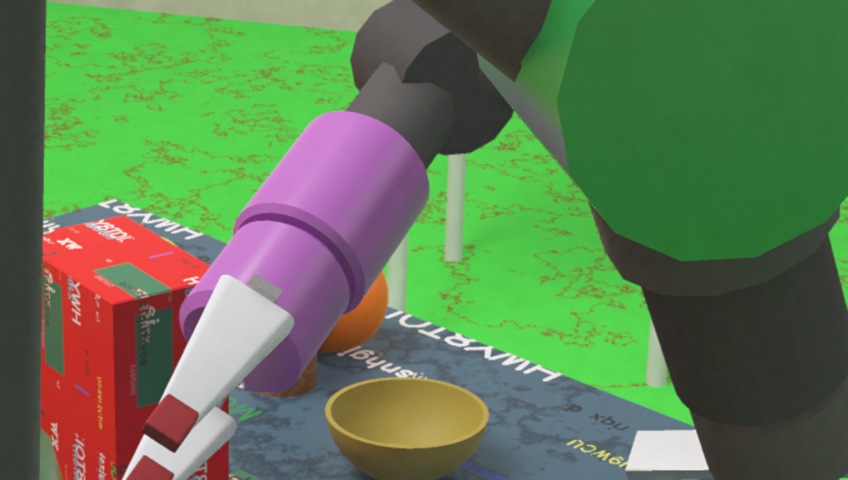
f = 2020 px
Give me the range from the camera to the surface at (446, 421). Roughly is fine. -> 1172 millimeters.
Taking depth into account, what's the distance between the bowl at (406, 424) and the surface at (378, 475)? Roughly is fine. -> 66 millimeters.
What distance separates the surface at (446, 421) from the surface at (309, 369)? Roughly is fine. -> 108 millimeters.
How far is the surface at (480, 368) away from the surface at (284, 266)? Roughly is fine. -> 469 millimeters.
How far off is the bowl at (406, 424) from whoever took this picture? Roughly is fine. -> 1177 millimeters.
